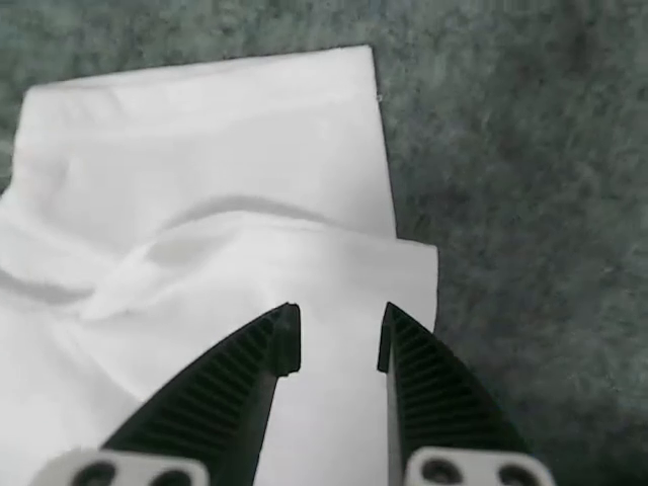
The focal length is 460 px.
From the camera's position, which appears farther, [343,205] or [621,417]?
[621,417]

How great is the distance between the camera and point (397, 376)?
100 mm

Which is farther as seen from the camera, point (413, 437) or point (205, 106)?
point (205, 106)

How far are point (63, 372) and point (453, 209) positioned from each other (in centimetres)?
15.3

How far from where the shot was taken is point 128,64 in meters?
0.150

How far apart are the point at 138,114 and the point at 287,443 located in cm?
13.2

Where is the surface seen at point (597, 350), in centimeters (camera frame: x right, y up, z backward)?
(10.8, -4.4, -18.8)

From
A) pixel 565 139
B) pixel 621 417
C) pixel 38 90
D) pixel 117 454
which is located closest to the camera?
pixel 117 454

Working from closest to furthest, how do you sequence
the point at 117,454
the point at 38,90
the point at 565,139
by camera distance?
the point at 117,454 < the point at 38,90 < the point at 565,139

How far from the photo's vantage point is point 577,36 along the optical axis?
0.543 ft

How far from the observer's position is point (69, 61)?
14.8cm

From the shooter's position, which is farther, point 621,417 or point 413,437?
point 621,417

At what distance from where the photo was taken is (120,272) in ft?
0.527

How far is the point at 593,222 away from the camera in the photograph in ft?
0.584

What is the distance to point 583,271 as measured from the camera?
0.181m

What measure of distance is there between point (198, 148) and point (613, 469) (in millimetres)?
217

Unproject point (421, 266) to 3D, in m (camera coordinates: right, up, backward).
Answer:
(0.033, -0.009, -0.173)

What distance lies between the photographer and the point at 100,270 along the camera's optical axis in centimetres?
16.0

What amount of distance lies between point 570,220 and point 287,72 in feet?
0.393

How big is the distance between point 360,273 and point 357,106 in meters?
0.060

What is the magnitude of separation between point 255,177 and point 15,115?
79 mm

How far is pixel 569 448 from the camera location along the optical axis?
0.636 ft

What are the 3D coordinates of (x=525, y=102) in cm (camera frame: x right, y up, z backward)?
(7.0, 5.1, -16.7)
